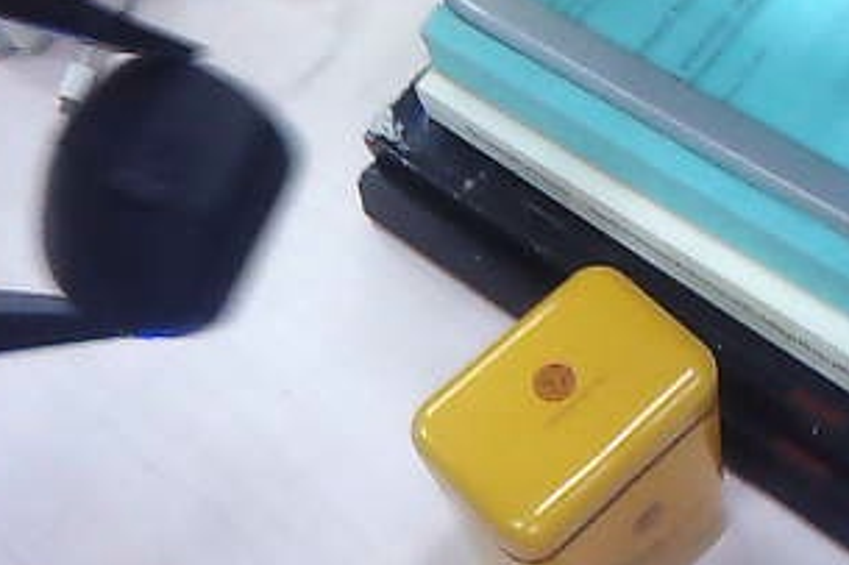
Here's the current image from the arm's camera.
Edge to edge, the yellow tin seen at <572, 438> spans 86 millimetres.
